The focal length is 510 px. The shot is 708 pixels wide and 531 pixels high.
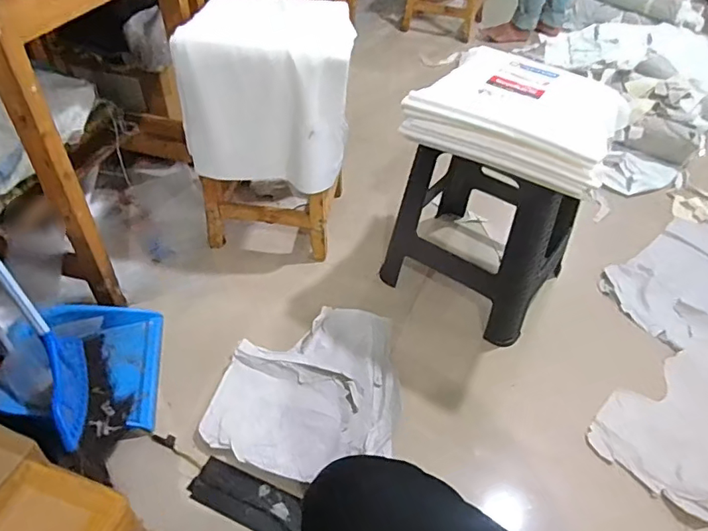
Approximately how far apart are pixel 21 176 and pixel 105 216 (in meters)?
0.354

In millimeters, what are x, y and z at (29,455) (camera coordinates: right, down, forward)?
(-392, 229, 622)

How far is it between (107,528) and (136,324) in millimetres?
612

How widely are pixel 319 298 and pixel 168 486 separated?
0.522 metres

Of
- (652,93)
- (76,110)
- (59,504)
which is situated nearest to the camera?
(59,504)

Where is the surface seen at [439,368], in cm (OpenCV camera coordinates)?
(18.1, 22.0, 109.6)

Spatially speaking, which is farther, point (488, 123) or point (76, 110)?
point (76, 110)

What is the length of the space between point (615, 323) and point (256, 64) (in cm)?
97.7

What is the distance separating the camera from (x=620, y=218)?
58.75 inches

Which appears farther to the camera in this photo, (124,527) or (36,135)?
(36,135)

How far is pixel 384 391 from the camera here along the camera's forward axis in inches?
41.19

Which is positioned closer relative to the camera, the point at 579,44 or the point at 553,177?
the point at 553,177

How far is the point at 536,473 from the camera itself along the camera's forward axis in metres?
0.956

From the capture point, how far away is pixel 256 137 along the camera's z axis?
43.40 inches

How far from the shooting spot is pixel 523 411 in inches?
40.89

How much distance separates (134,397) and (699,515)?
104.8 cm

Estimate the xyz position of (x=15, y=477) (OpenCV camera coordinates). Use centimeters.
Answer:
(-39.5, 24.7, 60.0)

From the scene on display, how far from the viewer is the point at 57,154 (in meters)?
0.876

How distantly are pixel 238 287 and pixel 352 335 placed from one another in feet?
1.039

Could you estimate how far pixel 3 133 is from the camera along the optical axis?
997mm

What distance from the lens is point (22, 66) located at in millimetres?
778

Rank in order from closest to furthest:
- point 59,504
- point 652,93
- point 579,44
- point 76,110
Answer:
point 59,504
point 76,110
point 652,93
point 579,44

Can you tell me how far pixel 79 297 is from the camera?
43.41 inches
